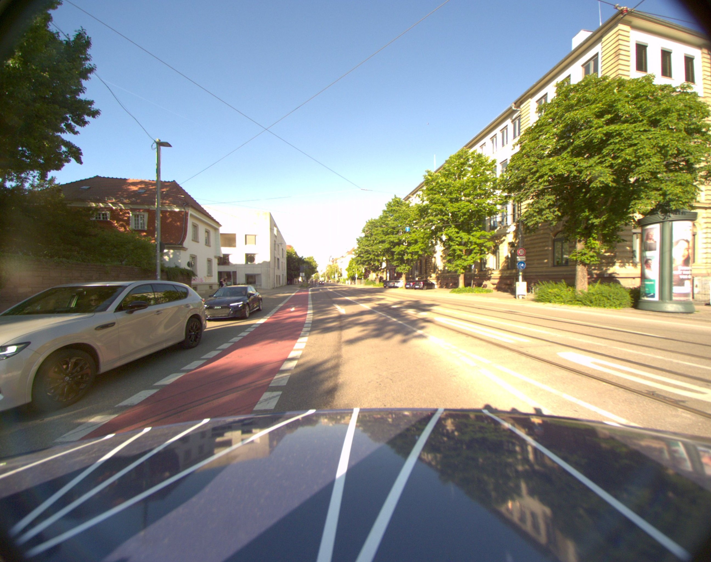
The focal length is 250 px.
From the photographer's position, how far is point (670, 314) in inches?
433

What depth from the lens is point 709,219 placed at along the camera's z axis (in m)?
18.8

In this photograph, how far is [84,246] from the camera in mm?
12163

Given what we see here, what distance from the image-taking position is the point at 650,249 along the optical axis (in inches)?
450

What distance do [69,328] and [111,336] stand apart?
49 cm

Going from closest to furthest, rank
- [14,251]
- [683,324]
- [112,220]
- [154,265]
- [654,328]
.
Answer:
[654,328] < [683,324] < [14,251] < [154,265] < [112,220]

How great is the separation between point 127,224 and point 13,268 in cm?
1505

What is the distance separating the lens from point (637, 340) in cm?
657

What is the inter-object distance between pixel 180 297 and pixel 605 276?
24.8m

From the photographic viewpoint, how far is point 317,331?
8.42 m

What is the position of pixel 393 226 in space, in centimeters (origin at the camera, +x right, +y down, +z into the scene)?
(562, -874, 3810)

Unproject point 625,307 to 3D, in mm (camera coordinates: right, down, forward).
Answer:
(13519, 1204, 12585)

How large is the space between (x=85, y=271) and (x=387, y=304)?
15258 mm

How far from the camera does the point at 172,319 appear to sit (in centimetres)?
539

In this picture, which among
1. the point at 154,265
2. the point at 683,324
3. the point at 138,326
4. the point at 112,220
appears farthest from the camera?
the point at 112,220

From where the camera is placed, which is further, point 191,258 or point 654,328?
point 191,258

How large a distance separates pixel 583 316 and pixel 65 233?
2389 cm

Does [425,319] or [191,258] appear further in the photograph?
[191,258]

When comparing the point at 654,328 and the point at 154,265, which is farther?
the point at 154,265

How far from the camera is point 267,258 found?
145ft

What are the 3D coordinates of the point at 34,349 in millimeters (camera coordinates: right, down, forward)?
(-3859, 783, 2986)

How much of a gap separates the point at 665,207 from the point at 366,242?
46.2m

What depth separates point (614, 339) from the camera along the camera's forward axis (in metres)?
6.70
